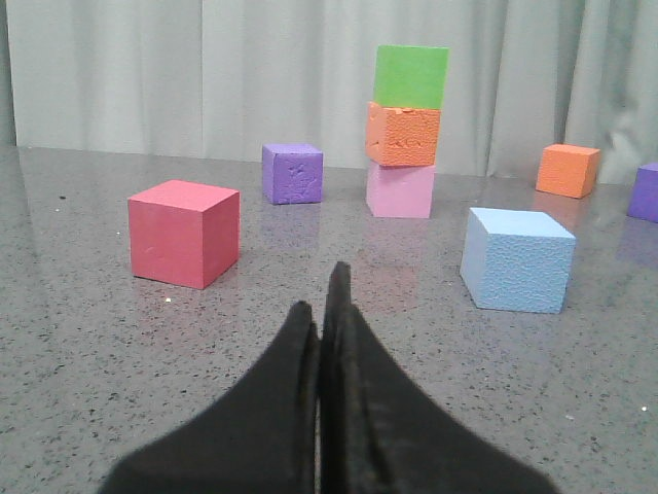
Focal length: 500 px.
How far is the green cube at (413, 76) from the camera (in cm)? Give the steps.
True span ≈ 7.2 cm
Edges: (375, 75), (444, 78)
Apparent span = sqrt((444 - 375)^2 + (78 - 75)^2) = 69 px
Distance = focal length * true span / apparent span = 500 * 7.2 / 69 = 52.2 cm
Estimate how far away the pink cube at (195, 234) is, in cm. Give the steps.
True span ≈ 8.0 cm
Edges: (131, 234), (239, 234)
Apparent span = 239 - 131 = 108 px
Distance = focal length * true span / apparent span = 500 * 8.0 / 108 = 37.0 cm
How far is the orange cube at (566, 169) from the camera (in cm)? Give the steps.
True span ≈ 7.5 cm
Edges: (541, 164), (595, 175)
Apparent span = sqrt((595 - 541)^2 + (175 - 164)^2) = 55 px
Distance = focal length * true span / apparent span = 500 * 7.5 / 55 = 68.2 cm
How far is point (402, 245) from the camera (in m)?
0.476
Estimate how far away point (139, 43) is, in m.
0.749
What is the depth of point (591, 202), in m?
0.669
